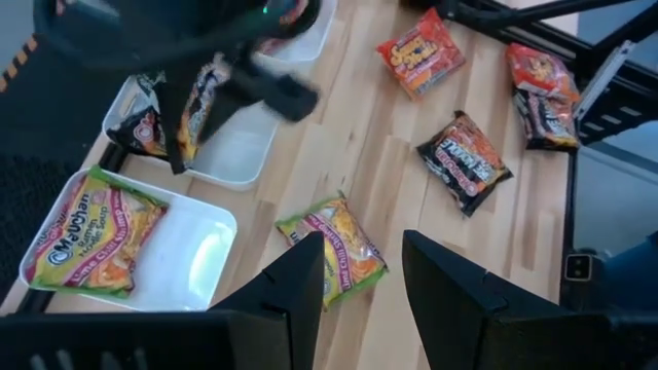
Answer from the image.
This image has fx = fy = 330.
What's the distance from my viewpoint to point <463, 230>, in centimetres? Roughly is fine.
55 cm
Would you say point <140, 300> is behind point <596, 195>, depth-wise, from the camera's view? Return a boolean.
False
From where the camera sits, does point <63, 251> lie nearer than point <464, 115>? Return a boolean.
True
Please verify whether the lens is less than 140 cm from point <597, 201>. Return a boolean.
False
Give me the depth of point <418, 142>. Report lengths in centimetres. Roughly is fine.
58 cm
